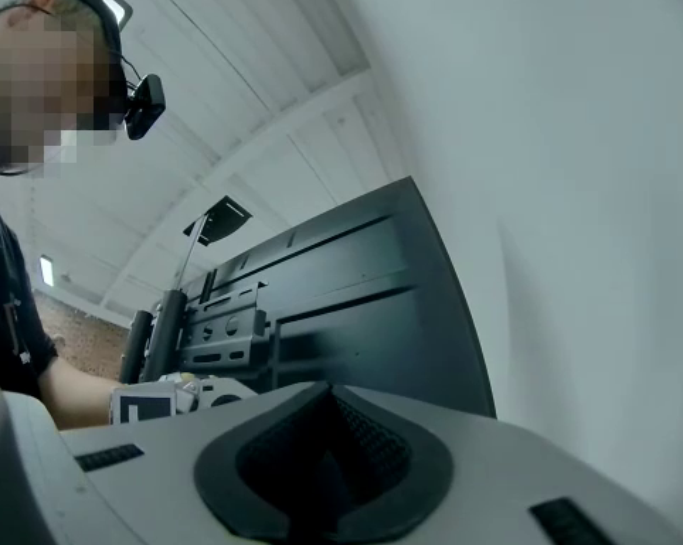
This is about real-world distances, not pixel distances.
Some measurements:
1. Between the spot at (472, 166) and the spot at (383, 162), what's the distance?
Roughly 1.303 m.
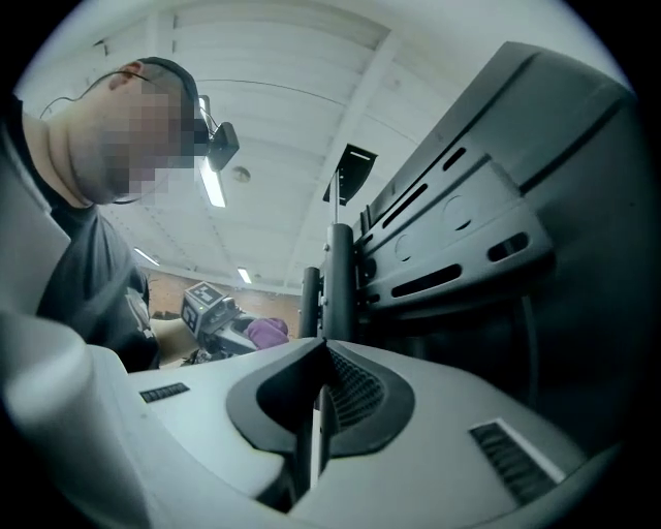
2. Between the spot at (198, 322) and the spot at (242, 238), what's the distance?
Roughly 2.997 m.
